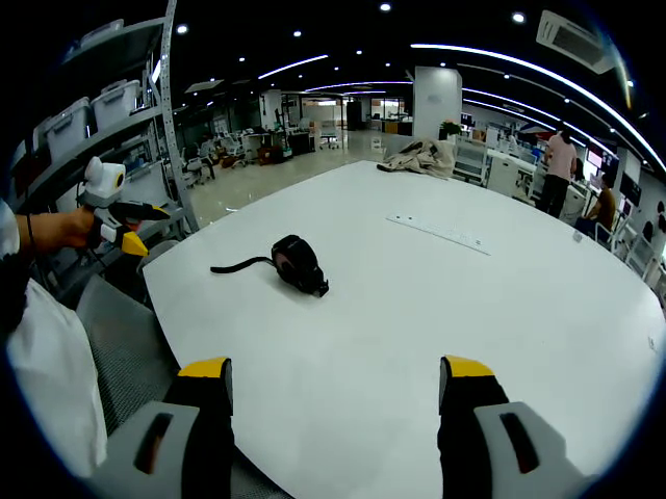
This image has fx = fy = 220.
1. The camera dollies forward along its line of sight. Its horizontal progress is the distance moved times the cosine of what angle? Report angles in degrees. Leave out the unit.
35
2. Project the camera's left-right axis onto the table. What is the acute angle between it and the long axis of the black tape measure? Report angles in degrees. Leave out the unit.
10
